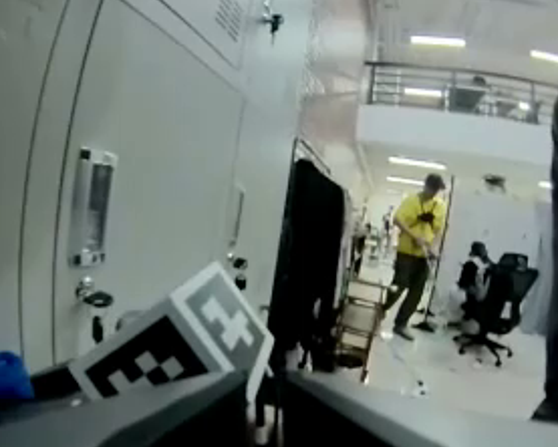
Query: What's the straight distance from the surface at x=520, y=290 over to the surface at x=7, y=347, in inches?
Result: 142.4in.
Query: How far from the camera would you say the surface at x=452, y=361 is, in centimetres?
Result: 263.3cm.
